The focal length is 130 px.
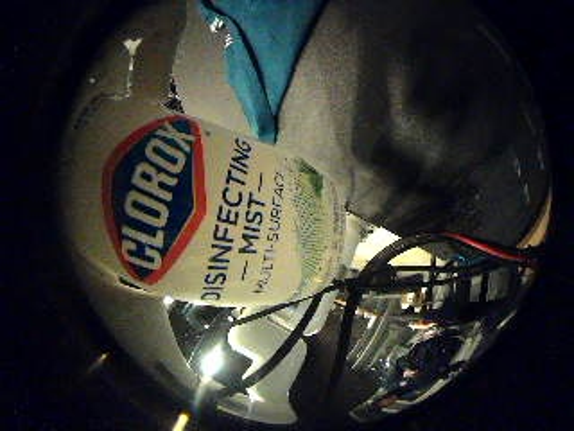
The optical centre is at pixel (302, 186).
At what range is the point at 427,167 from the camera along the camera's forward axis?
115mm

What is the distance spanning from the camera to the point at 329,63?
4.35 inches

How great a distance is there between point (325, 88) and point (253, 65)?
0.102m

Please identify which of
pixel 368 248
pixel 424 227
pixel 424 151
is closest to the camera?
pixel 424 151

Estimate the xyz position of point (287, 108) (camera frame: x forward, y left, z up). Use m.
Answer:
(0.175, 0.024, 0.102)

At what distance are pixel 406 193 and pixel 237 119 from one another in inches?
12.67

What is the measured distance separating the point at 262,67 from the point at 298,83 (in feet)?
0.179

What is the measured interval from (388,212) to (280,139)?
0.209 m

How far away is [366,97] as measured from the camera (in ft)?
0.377

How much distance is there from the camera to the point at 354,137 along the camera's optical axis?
151mm

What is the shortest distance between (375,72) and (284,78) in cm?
10.1

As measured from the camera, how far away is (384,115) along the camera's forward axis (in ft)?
0.379

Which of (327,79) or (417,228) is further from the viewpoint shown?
(417,228)

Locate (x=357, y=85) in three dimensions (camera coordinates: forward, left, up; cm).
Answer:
(11.2, -5.3, 9.6)

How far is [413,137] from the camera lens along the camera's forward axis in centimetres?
10.9

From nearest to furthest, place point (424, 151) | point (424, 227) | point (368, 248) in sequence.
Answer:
point (424, 151) < point (424, 227) < point (368, 248)

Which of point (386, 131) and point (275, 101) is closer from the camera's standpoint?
point (386, 131)

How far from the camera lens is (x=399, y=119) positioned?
0.357 ft

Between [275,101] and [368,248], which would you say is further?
[368,248]

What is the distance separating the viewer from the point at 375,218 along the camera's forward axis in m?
0.207

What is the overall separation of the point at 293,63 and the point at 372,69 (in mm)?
84

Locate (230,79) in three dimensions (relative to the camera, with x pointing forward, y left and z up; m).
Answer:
(0.170, 0.123, 0.167)

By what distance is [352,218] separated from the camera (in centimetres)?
35.8
